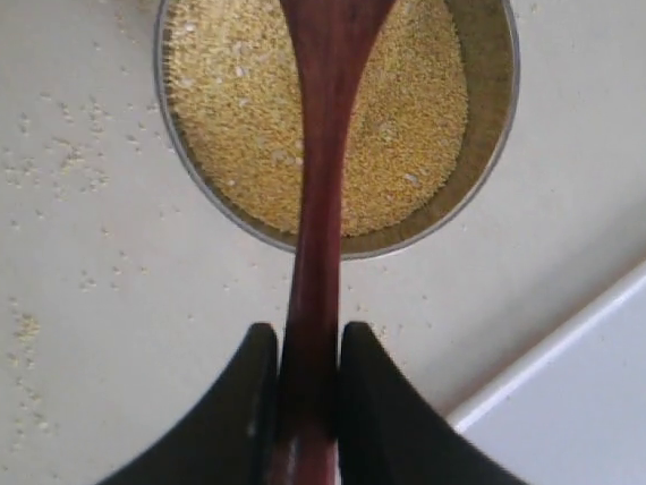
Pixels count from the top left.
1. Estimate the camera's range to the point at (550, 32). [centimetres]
28.7cm.
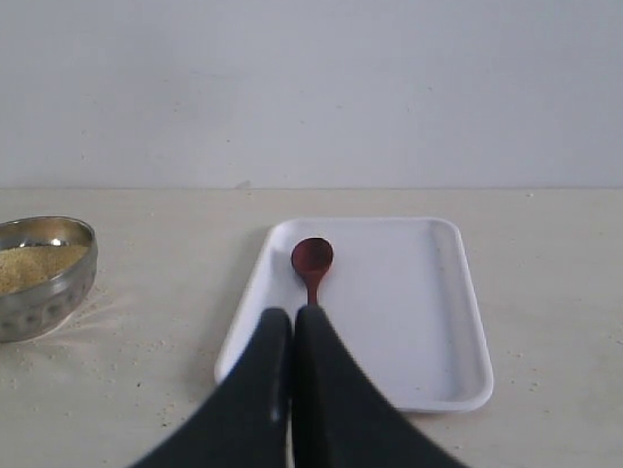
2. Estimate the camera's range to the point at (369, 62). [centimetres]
60.7cm.
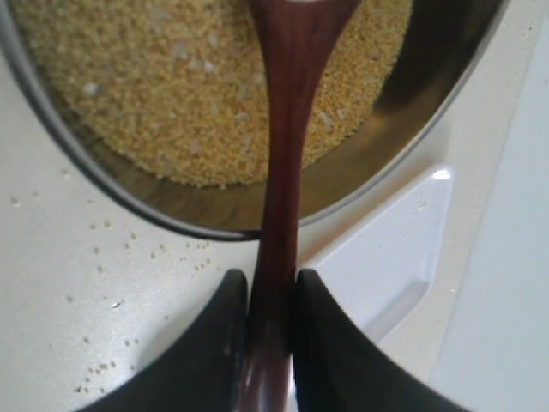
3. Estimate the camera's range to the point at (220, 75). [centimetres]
10.5cm.
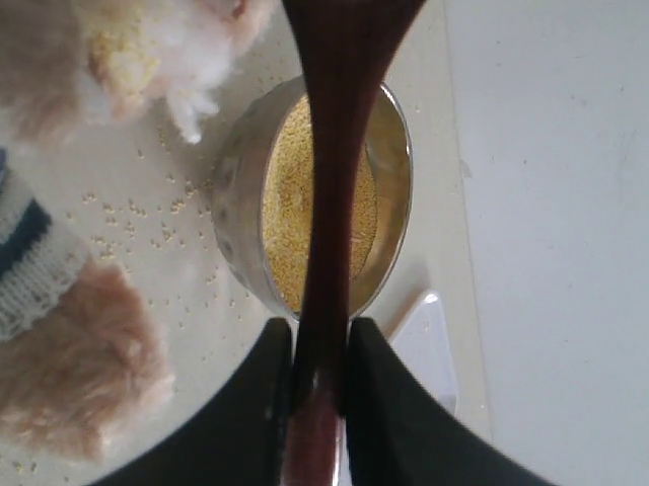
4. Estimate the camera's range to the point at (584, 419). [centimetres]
60.8cm.
